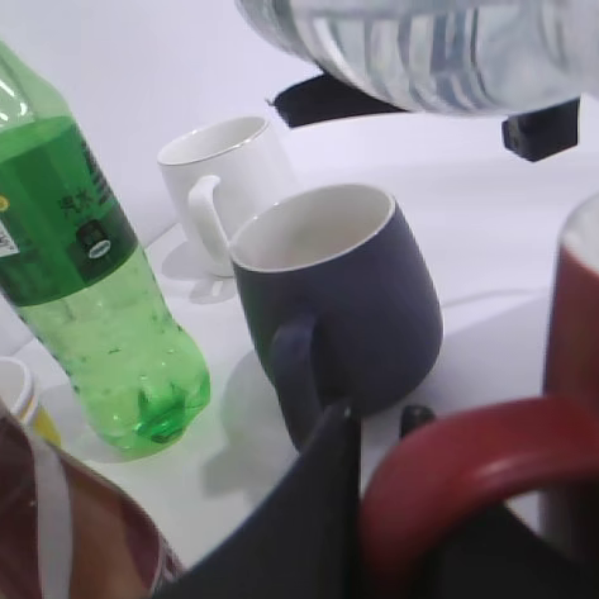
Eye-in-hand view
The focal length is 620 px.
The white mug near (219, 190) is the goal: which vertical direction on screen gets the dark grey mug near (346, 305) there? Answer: Up.
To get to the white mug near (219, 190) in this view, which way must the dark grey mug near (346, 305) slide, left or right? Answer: Left.
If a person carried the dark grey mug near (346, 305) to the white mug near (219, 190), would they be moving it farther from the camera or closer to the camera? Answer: Farther.
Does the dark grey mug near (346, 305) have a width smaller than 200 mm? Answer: Yes.
